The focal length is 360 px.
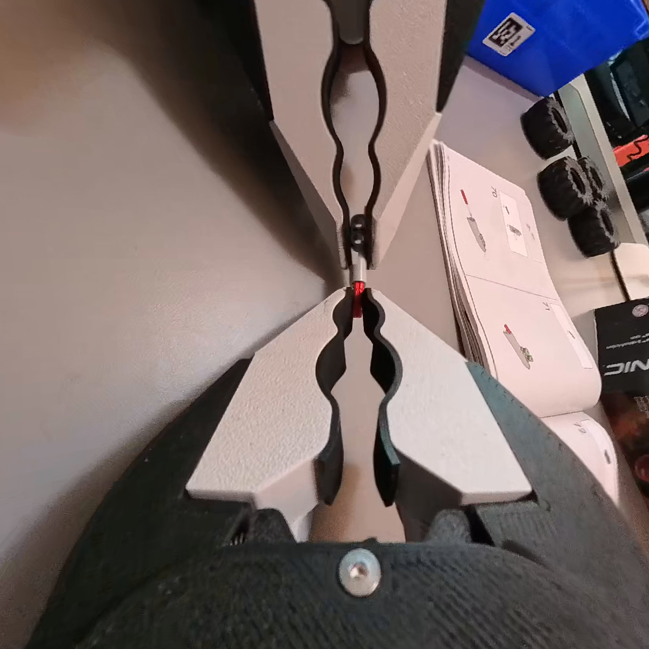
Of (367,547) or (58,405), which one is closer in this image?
(367,547)

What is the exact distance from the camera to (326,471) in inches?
2.86

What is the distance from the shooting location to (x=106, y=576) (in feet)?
0.184

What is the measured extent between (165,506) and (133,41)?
0.176 metres

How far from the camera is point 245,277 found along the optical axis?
0.148 m

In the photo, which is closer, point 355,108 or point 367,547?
point 367,547

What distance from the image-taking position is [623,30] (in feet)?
1.011

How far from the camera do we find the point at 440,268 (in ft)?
0.703

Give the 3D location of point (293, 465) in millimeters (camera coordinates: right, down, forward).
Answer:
(-5, 27, 69)

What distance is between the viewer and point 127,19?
0.153 metres

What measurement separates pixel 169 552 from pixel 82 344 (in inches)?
3.18

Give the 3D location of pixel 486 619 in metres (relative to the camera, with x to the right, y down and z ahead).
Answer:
(0.021, 0.038, 0.043)

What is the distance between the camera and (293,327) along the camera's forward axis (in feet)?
0.356

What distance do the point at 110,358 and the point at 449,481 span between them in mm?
106

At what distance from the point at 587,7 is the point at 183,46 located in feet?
1.120

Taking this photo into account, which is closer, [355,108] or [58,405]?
[58,405]

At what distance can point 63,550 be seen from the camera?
10.1 centimetres

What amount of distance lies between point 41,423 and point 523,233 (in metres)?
0.316

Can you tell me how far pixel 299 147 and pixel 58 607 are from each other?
136 mm

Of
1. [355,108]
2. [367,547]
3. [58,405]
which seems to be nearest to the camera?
[367,547]

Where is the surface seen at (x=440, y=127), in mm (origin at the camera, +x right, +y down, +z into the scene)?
(90, -149, 260)

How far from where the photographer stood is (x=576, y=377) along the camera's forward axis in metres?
0.227

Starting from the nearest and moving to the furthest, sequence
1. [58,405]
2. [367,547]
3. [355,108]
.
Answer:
[367,547], [58,405], [355,108]
